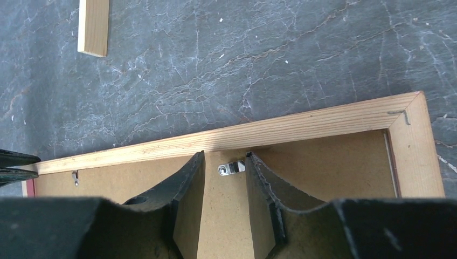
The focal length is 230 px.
What is the fingertip distance to the small metal clip at (234, 167) (centimeters)? Return JSON.
Answer: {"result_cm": 2.0}
